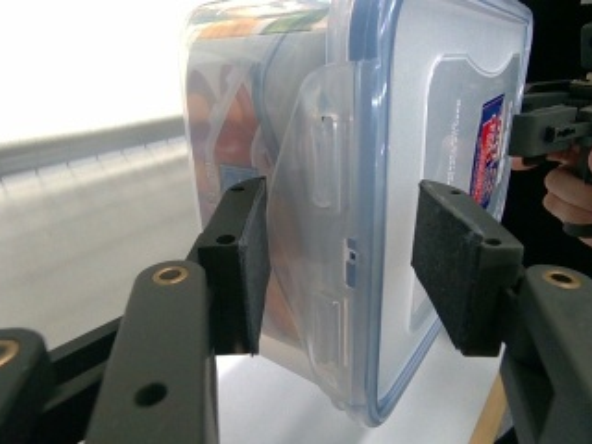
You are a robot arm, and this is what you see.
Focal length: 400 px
The depth of point x=6, y=417 is 51 mm.
The camera is separated from point x=380, y=169 by 99 mm.
The picture puts point x=452, y=143 at a depth of 170 mm.
